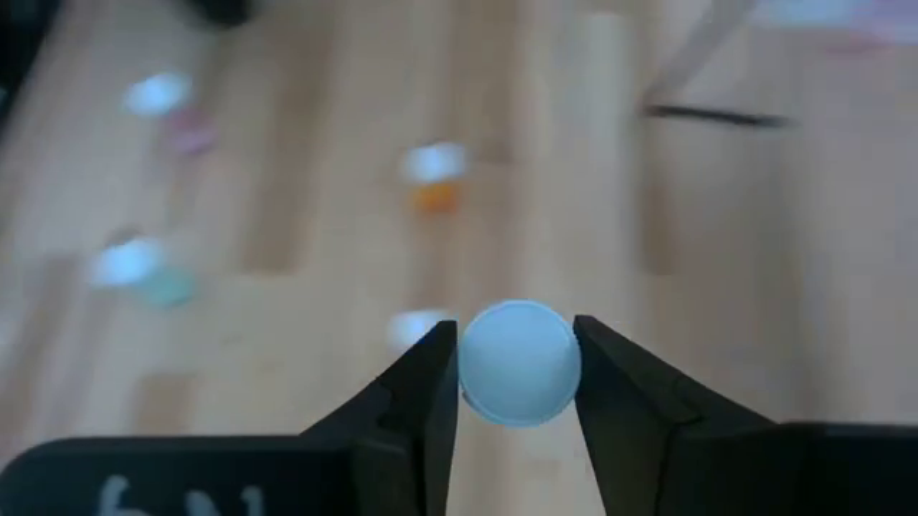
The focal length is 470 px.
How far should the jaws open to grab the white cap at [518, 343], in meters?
0.024
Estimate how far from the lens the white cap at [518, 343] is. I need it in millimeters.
91
